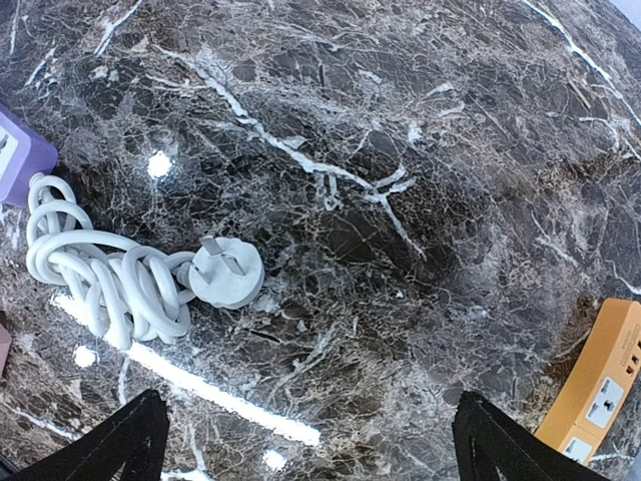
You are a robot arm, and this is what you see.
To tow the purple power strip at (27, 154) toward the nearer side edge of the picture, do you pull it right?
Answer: no
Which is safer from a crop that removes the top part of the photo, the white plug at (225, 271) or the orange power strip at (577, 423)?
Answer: the orange power strip
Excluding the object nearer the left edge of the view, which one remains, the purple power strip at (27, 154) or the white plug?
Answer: the white plug
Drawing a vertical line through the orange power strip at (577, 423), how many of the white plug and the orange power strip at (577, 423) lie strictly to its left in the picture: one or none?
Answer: one
